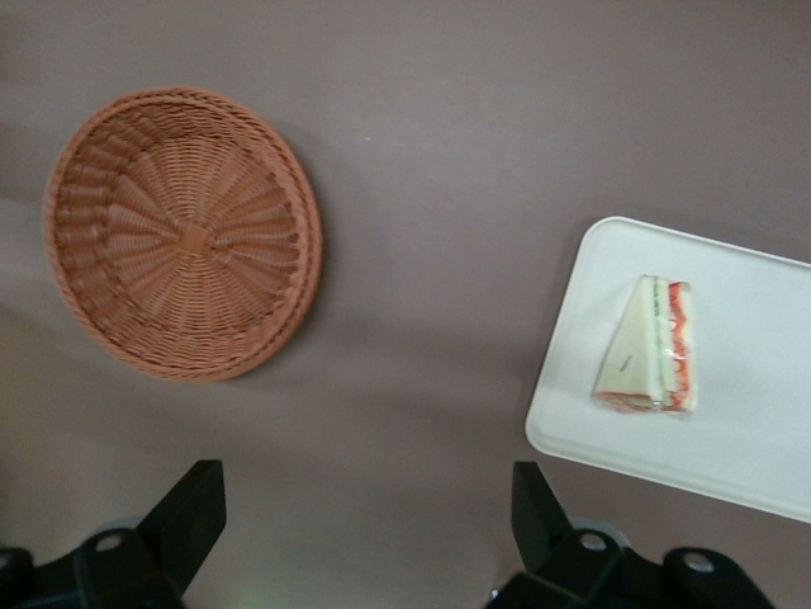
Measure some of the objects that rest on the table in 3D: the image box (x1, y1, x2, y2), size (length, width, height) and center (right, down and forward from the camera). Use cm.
1. round wicker basket: [44, 88, 322, 382], [28.2, 28.1, 5.7], [-22.5, -6.8, 51.9] cm

